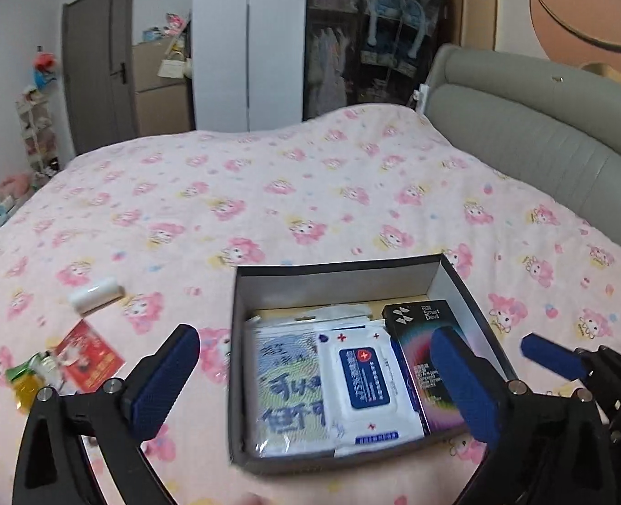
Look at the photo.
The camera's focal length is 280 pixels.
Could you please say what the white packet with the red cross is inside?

The white packet with the red cross is inside the open box on the bed.

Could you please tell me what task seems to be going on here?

A robot with two grippers seems to be packing small items into an open container or taking them out.

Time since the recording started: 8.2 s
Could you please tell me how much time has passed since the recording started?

8.2 seconds have passed since the recording started.

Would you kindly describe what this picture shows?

The picture shows a bedroom where two black grippers with blue pads reach over a bed with a pink cartoon-print cover, on which there are an open box of packets and a few loose small items.

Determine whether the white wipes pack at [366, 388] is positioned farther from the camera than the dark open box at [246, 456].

Yep

